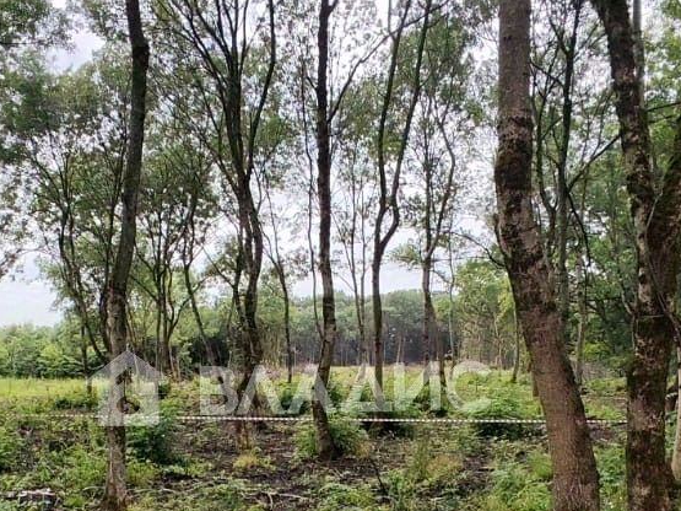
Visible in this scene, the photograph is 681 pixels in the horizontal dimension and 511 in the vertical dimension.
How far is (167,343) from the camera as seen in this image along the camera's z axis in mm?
21655

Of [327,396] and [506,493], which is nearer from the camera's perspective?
[506,493]

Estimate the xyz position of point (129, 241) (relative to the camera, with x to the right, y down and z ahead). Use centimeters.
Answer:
(-224, -16, 538)

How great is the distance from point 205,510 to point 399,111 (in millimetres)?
12069

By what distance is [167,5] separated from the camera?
10.1 metres

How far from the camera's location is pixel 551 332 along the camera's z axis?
3.18 m

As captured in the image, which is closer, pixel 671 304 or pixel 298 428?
pixel 671 304

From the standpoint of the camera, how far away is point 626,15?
354 cm

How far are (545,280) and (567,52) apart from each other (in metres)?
8.05

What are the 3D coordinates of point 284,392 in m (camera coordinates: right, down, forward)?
(-1.80, 3.96, 15.76)

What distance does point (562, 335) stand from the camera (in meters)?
3.35

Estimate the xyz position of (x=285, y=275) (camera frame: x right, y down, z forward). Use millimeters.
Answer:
(-2356, 738, 20926)

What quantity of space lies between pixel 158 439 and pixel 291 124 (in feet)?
30.2

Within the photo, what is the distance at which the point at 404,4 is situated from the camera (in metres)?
10.7

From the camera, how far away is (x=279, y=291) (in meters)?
24.2

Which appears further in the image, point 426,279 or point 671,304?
point 426,279

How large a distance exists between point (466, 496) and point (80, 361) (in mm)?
28573

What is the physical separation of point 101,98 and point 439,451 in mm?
12105

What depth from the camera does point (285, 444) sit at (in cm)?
1040

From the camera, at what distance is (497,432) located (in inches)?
434

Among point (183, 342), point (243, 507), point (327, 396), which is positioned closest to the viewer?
point (243, 507)

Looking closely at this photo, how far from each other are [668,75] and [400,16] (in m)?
7.13

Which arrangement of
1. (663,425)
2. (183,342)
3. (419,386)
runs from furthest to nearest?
(183,342)
(419,386)
(663,425)
